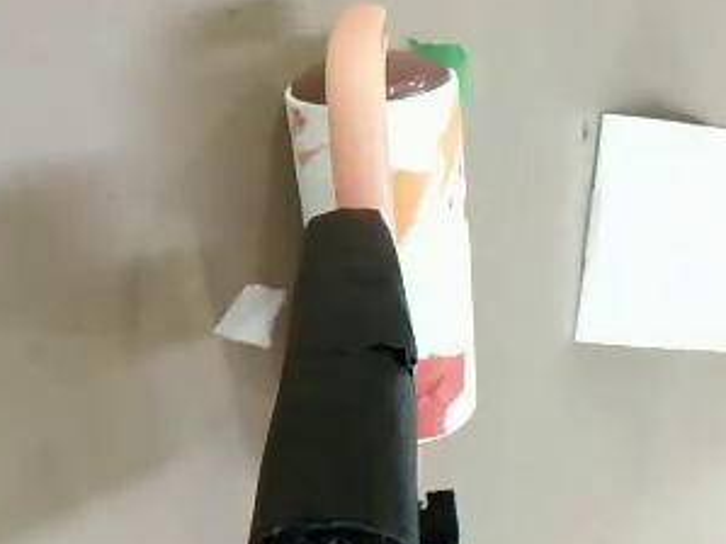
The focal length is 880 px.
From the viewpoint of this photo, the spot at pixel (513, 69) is 0.315 meters away.
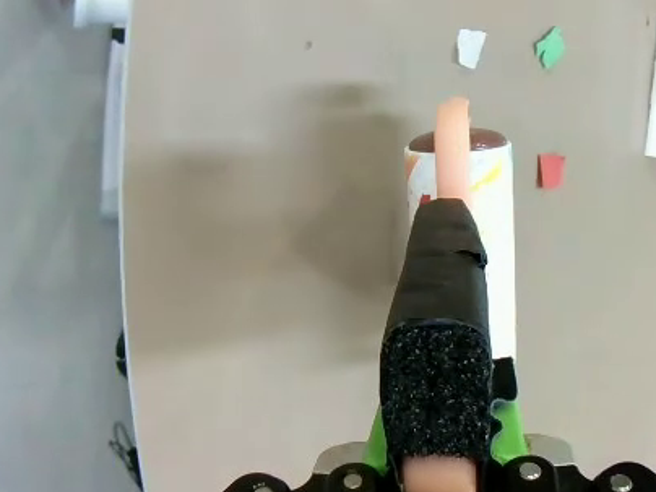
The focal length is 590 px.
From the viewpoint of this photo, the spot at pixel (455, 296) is 0.110 meters away.
